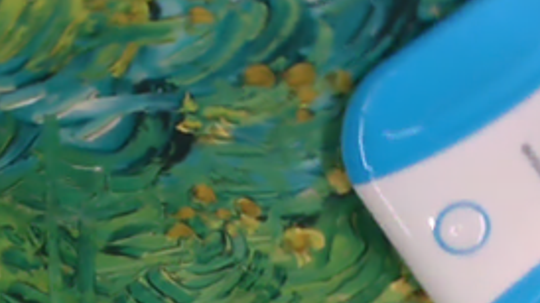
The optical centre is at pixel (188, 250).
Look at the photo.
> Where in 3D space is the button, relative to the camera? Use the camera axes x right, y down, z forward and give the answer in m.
(0.135, -0.015, 0.440)
